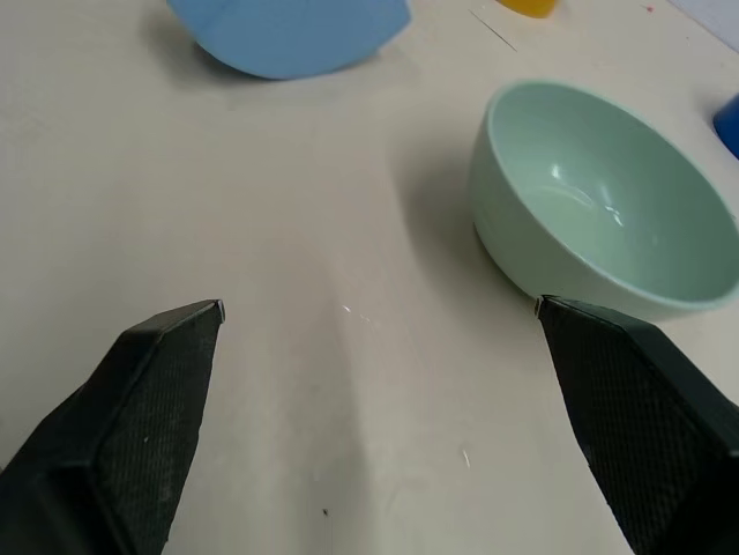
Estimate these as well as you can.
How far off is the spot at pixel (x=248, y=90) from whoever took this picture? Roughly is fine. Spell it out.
twenty-five centimetres
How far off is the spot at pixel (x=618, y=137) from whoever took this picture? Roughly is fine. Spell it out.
twenty-four centimetres
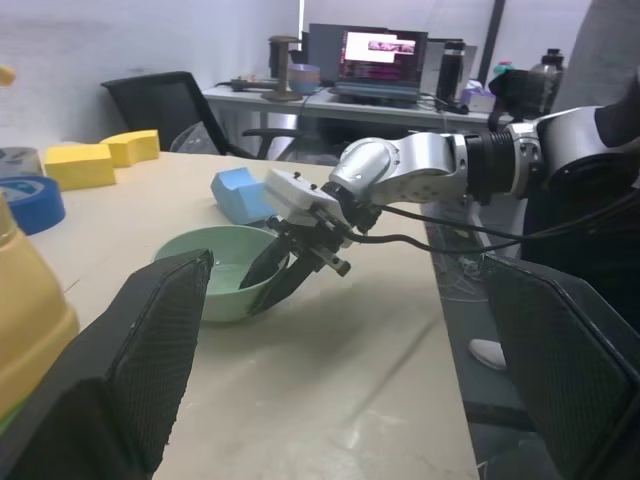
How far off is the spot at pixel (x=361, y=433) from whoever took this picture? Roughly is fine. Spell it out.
twenty-eight centimetres
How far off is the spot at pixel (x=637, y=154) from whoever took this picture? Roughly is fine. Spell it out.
twenty-eight centimetres
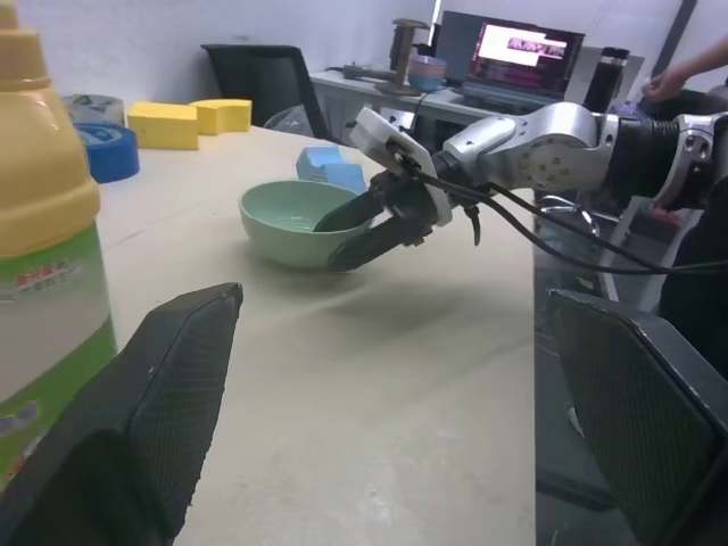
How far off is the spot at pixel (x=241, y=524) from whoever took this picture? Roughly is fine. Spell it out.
twenty-one centimetres
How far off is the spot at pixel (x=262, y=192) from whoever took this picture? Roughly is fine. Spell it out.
forty-four centimetres
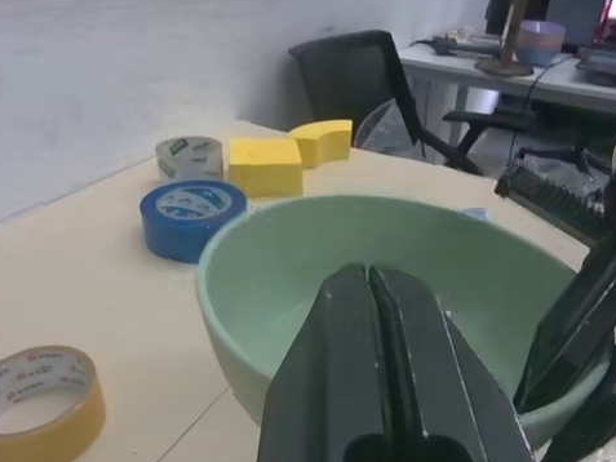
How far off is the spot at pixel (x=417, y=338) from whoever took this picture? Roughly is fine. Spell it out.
seven centimetres
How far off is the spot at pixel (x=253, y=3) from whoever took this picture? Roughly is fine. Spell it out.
eighty-five centimetres
